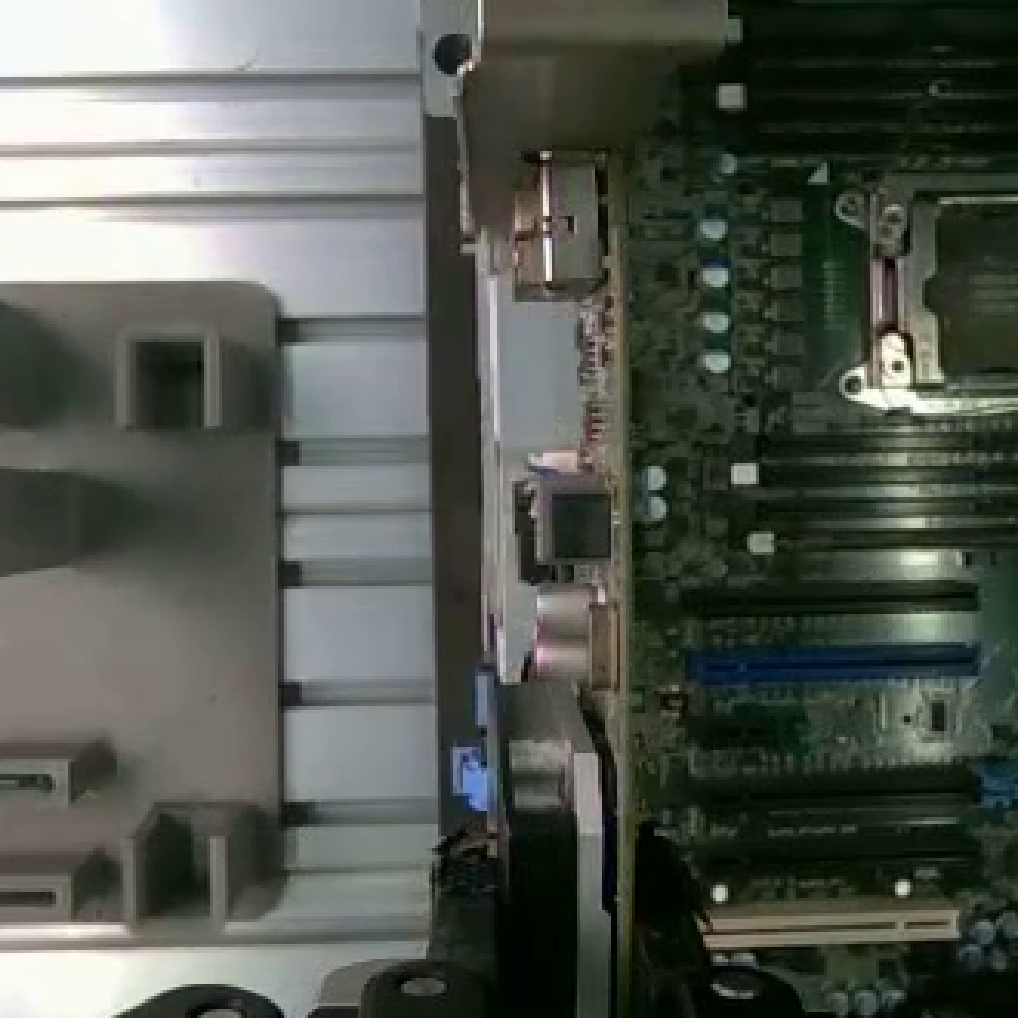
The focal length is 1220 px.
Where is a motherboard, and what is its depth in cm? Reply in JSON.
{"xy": [1004, 347], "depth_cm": 38.2}
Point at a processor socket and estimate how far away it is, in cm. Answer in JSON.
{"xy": [994, 269], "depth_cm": 38.1}
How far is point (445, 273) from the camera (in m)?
0.380
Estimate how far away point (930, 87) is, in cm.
38.0
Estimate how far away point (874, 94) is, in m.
0.379
